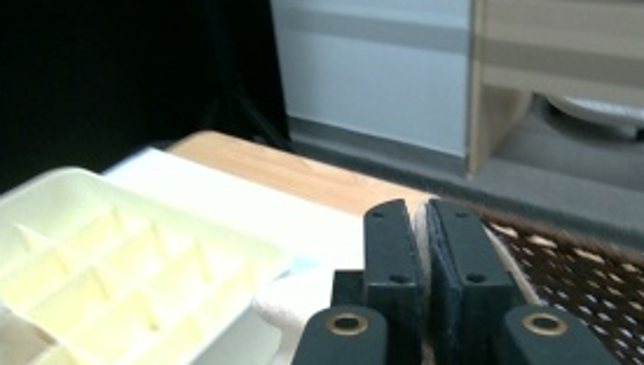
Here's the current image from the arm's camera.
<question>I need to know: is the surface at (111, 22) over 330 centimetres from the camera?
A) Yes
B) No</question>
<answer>B</answer>
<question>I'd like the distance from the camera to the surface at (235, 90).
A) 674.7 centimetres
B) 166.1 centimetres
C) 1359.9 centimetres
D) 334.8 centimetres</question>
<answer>B</answer>
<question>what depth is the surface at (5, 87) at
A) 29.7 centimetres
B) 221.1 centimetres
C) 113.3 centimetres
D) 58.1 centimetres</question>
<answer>C</answer>
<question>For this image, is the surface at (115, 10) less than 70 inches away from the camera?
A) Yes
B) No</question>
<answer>A</answer>
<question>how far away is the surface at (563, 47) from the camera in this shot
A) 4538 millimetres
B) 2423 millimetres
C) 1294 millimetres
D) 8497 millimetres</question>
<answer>C</answer>
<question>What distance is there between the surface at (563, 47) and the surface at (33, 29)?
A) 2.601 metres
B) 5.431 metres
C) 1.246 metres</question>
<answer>C</answer>
